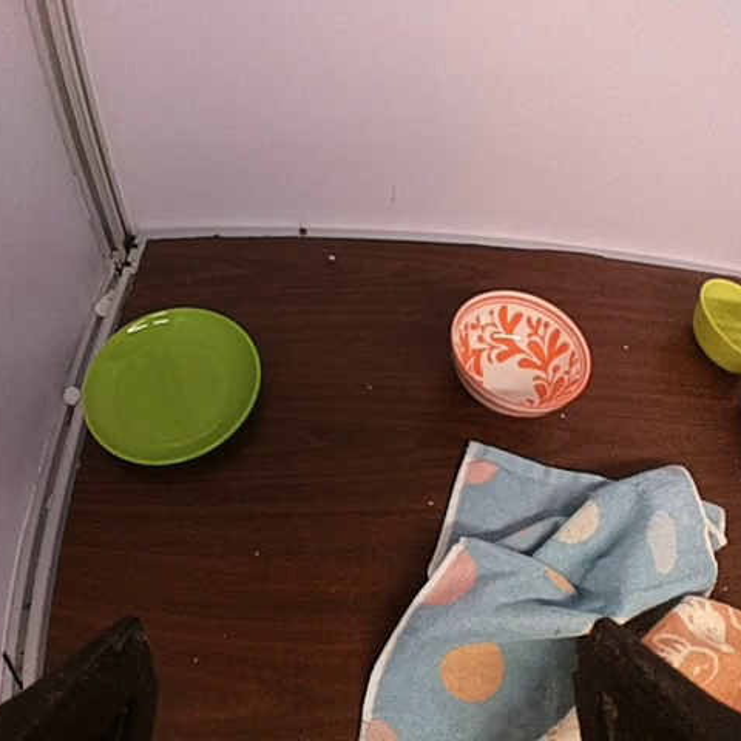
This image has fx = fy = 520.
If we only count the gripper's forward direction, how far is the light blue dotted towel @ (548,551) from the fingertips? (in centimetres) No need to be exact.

roughly 19cm

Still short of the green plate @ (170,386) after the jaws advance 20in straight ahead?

no

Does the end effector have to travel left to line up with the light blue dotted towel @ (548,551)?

no

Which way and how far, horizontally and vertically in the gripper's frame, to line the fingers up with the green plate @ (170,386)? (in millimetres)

left: 162mm; down: 83mm

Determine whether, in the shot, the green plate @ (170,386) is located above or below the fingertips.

above

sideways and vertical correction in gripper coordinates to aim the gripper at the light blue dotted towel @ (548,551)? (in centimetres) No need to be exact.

right: 13cm; down: 15cm

